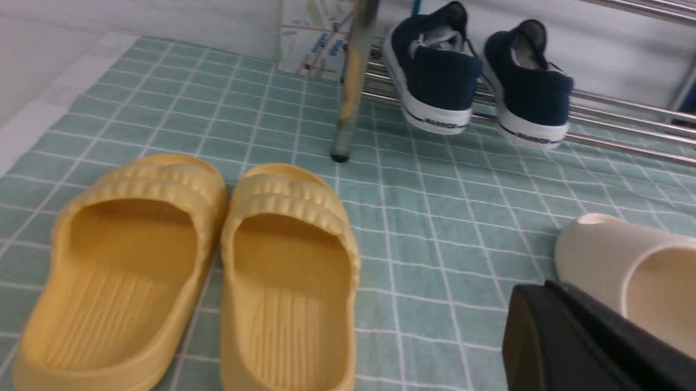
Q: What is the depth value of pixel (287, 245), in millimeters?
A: 396
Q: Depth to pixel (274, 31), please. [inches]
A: 28.7
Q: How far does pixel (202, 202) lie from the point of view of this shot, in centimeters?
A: 35.6
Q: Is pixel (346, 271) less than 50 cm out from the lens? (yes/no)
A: yes
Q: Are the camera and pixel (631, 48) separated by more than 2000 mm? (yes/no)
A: no
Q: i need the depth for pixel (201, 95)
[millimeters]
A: 610
